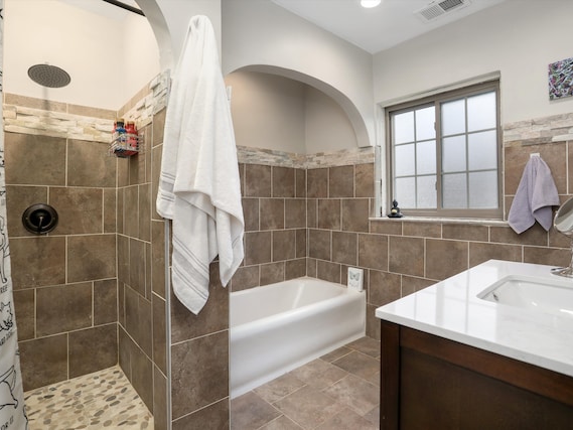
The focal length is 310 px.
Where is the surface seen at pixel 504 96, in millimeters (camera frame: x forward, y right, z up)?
(2104, 1481, 810)

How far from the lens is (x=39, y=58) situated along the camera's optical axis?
2008mm

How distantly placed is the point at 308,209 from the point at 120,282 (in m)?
1.93

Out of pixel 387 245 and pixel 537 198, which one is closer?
pixel 537 198

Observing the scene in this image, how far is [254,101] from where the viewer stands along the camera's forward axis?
118 inches

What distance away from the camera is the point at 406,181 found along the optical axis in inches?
111

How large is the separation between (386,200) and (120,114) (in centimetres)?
232

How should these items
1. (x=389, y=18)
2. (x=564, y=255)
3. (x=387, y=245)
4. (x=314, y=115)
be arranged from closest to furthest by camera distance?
(x=564, y=255)
(x=389, y=18)
(x=387, y=245)
(x=314, y=115)

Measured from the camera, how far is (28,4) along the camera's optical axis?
194cm

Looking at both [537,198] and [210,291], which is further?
[537,198]

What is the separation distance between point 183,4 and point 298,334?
2170 millimetres

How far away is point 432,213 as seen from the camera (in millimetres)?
2620

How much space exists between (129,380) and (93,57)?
89.6 inches

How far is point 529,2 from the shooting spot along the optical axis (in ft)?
6.54

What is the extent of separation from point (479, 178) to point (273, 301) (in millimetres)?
2083

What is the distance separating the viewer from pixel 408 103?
274 centimetres

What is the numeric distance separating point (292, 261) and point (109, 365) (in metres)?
1.81

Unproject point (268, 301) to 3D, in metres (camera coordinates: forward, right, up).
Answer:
(3.00, -0.18, -0.85)

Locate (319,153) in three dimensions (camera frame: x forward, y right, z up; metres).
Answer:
(3.24, 0.35, 0.65)

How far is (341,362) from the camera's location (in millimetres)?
2387

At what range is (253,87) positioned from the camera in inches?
117

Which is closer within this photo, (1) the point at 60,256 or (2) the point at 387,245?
(1) the point at 60,256

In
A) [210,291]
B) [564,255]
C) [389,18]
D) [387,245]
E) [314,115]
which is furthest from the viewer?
[314,115]
